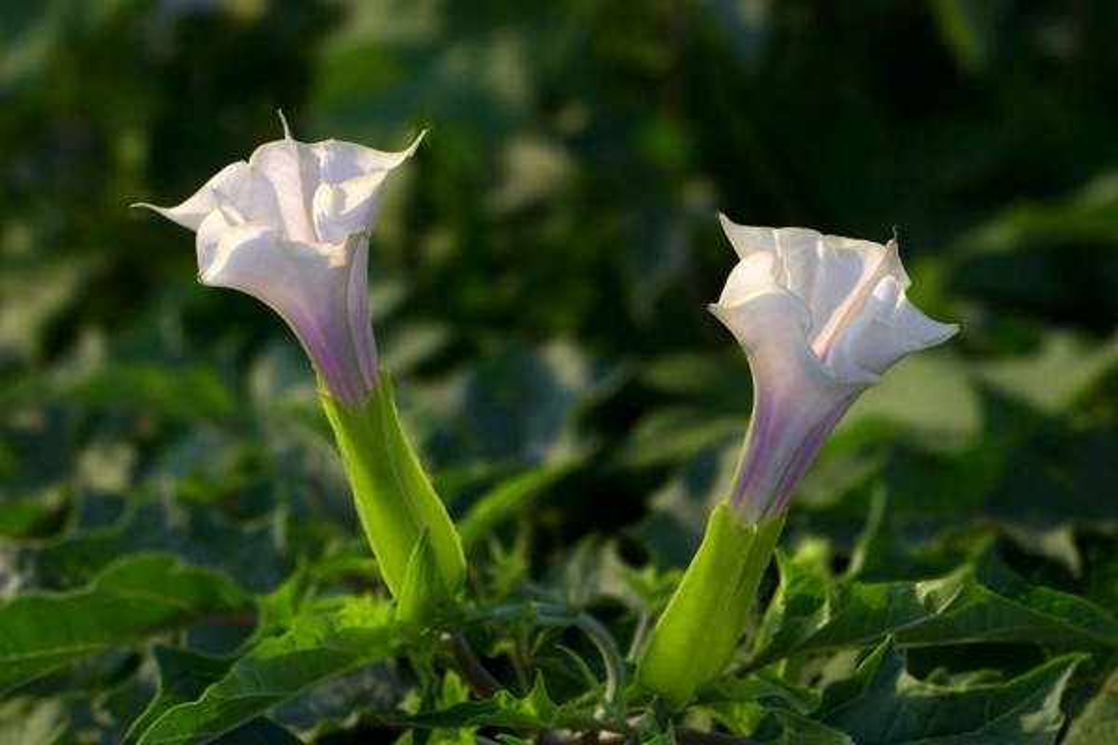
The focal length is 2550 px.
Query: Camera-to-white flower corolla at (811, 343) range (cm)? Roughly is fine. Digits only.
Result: 41
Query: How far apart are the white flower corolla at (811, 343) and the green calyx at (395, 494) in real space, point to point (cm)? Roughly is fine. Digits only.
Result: 8
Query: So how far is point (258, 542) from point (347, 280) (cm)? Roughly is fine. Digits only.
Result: 12
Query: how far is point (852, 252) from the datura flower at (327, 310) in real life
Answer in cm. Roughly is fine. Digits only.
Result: 9
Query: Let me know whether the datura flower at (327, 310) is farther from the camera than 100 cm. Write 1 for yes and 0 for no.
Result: 0
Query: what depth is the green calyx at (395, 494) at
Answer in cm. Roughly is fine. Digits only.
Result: 44
